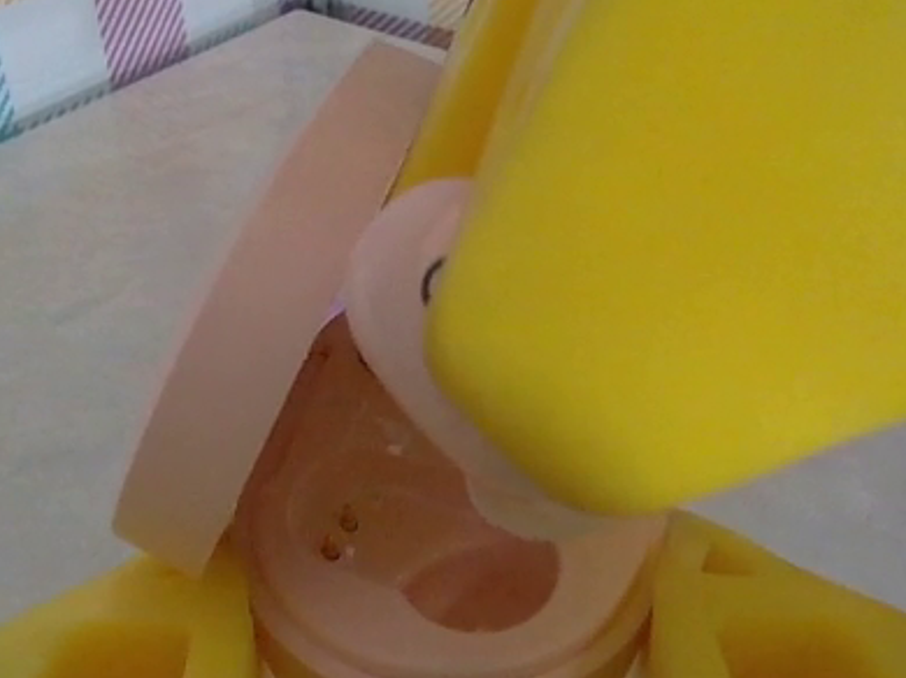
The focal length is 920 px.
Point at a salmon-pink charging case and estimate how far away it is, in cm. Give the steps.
Position in the image: (442, 639)
Edge pixels: (230, 253), (636, 649)
Span in pixels = √((636 − 230)² + (649 − 253)²) = 567 px
Actual span ≈ 4.4 cm
Depth = focal length × actual span ÷ span in pixels = 920 × 4.4 ÷ 567 = 7.1 cm
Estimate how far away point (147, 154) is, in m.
0.612
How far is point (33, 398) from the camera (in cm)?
42.0
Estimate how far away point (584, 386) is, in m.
0.045
